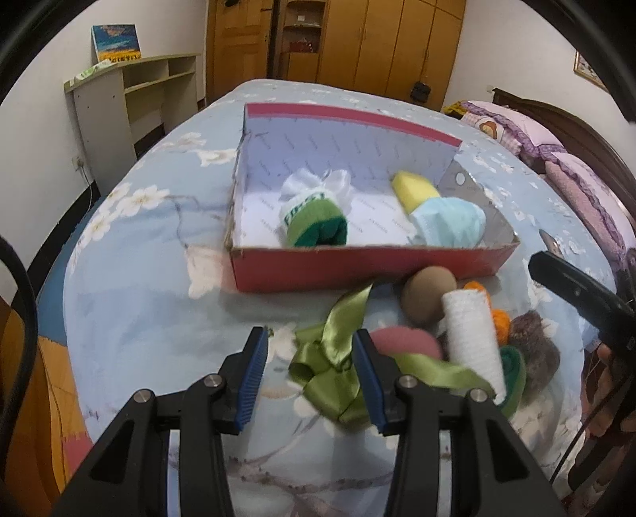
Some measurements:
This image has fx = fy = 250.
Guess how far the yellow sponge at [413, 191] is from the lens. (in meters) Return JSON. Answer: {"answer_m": 0.246}
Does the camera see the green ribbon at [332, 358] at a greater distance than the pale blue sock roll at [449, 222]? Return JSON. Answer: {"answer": false}
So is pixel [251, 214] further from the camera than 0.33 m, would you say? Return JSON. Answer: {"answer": false}
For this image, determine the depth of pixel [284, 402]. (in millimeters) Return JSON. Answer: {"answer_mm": 118}
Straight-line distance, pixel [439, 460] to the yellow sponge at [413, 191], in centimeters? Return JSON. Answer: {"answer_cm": 26.1}
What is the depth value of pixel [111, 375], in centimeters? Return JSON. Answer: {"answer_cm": 11.4}
